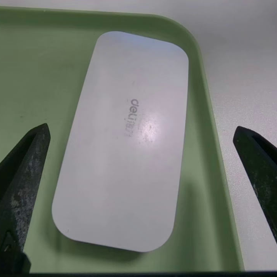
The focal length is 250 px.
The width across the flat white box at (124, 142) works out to 6.0 cm.
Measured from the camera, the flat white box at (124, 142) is 12.9 cm away.
